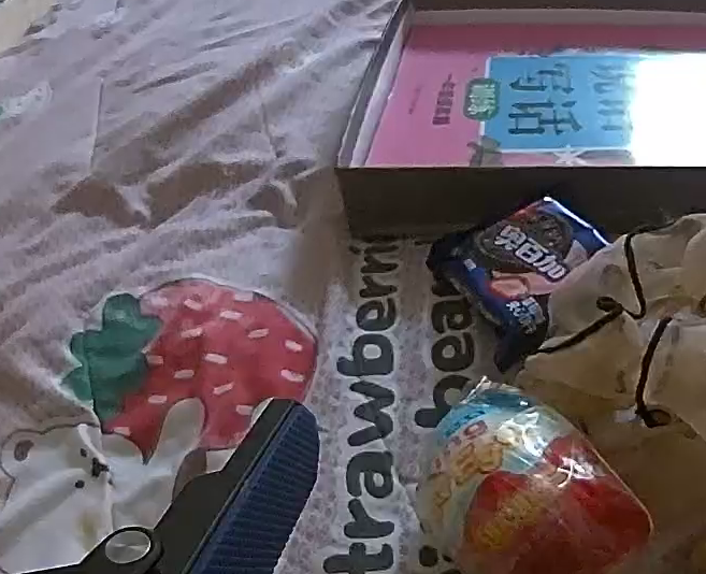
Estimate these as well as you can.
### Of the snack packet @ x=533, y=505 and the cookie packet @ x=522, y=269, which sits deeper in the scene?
cookie packet

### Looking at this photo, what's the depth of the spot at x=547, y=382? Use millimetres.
195

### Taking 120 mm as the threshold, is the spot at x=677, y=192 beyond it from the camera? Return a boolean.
True

